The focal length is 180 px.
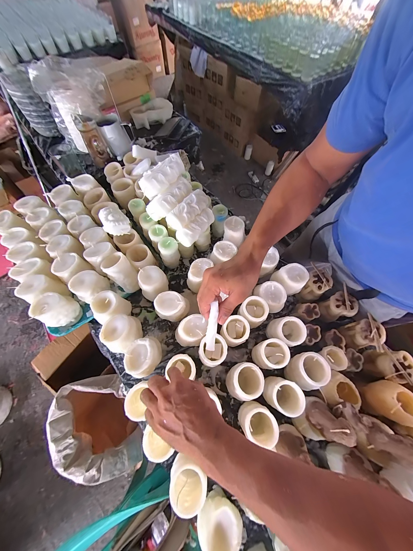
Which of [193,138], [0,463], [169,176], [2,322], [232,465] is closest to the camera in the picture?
[232,465]

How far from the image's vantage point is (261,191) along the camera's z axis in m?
1.614

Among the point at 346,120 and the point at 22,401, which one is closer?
the point at 346,120

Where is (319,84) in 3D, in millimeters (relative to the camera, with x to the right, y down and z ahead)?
(695, -1176, 1141)

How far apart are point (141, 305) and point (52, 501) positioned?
1.112m

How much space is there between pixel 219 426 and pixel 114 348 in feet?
0.932

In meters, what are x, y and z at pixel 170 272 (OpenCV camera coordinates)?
(-0.115, -0.009, 0.586)

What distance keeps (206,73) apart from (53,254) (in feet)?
6.924

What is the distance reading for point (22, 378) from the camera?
1043 millimetres

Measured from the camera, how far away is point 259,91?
142.0cm

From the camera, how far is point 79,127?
1.919 ft

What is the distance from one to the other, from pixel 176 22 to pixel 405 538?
2844 mm

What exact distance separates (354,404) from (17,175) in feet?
6.723

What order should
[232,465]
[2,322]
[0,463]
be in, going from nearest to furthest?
1. [232,465]
2. [0,463]
3. [2,322]

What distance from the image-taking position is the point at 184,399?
0.876 ft

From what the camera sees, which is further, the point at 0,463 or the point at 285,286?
the point at 0,463

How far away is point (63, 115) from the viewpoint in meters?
0.604

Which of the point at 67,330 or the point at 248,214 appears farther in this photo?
the point at 248,214

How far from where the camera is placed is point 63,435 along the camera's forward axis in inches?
21.01

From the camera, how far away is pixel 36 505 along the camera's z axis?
32.97 inches

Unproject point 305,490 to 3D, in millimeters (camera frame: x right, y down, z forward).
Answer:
(103, 223, 192)

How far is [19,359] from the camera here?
3.534ft

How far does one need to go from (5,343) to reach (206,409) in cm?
147.8
